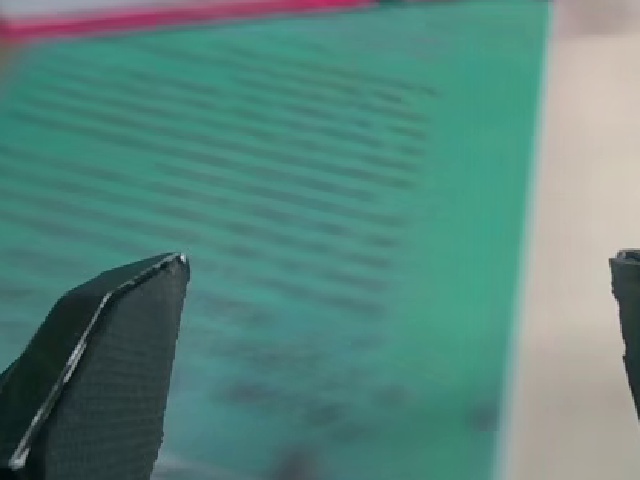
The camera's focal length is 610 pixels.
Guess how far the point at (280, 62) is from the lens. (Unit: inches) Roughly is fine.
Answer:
7 in.
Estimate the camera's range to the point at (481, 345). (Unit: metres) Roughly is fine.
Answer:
0.13 m.
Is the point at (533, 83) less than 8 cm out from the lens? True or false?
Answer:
False.
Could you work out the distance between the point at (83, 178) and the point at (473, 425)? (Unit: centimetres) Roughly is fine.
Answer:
12 cm.
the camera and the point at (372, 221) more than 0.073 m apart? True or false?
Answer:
True.
